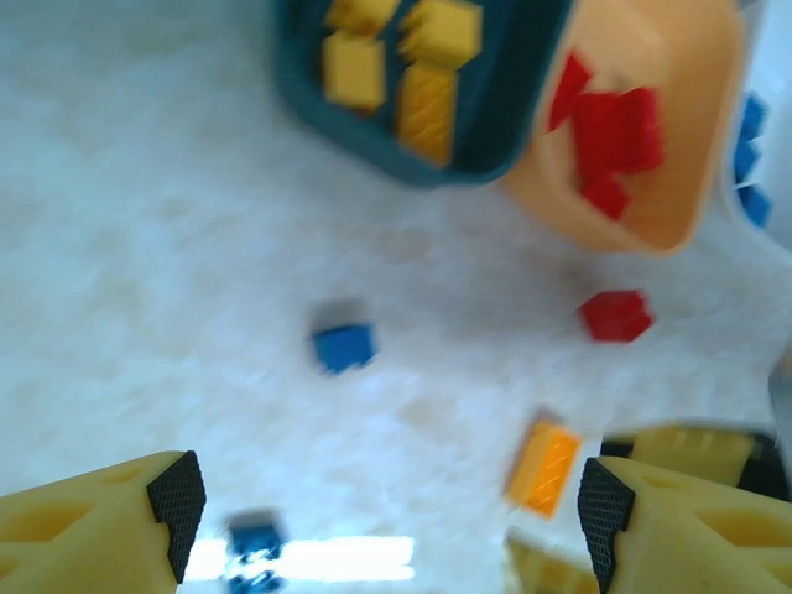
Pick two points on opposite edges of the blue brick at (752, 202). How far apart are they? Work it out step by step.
Real span ≈ 4.0 cm
Edge pixels: (738, 188), (768, 218)
Apparent span = √((768 - 738)² + (218 - 188)²) = 42 px
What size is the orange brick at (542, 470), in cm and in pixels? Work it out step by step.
Real span ≈ 6.3 cm
Edge pixels: (527, 508), (560, 426)
Apparent span = √((560 - 527)² + (508 - 426)²) = 88 px
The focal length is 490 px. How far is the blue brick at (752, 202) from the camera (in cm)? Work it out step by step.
Distance from the camera = focal length × real span / apparent span = 490 × 4.0 / 42 = 46.7 cm
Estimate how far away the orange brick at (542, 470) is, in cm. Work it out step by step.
Distance from the camera = focal length × real span / apparent span = 490 × 6.3 / 88 = 35.1 cm
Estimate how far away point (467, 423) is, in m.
0.351
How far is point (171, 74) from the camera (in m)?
0.279
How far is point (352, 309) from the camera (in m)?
0.319
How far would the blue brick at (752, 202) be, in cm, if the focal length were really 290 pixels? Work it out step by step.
Distance from the camera = focal length × real span / apparent span = 290 × 4.0 / 42 = 27.6 cm
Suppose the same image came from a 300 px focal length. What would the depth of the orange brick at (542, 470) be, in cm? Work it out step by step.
Distance from the camera = focal length × real span / apparent span = 300 × 6.3 / 88 = 21.5 cm
